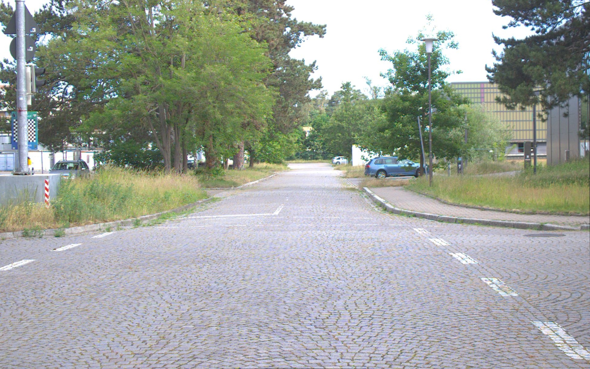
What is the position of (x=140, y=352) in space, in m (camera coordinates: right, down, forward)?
(-1.15, 1.28, 7.92)

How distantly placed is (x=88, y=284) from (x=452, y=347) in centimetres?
546

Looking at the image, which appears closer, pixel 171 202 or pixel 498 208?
pixel 498 208

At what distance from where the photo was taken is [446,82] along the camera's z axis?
48.3m

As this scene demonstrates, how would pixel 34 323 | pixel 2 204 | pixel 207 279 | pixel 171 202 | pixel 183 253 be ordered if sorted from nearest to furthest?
pixel 34 323, pixel 207 279, pixel 183 253, pixel 2 204, pixel 171 202

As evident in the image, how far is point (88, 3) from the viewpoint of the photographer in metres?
51.1

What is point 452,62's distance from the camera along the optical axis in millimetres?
47750

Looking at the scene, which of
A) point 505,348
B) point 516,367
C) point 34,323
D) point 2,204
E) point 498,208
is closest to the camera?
point 516,367

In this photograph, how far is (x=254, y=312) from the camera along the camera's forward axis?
972 cm

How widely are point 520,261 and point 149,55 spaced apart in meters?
43.1

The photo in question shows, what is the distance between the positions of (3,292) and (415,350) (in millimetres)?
5608

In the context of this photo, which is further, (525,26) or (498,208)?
(525,26)

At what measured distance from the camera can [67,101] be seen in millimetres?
64201

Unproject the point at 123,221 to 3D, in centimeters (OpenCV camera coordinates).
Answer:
(-368, 87, 2281)

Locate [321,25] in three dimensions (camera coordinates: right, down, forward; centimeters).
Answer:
(179, -956, 6533)

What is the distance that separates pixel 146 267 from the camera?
545 inches

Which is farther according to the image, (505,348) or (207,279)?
(207,279)

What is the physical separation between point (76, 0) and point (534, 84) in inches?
1319

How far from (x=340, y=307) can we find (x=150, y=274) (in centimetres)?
366

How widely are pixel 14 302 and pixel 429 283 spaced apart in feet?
14.7

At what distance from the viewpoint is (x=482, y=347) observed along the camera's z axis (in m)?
7.95

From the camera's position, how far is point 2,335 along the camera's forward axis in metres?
8.65

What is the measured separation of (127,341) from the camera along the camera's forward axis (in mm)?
8273
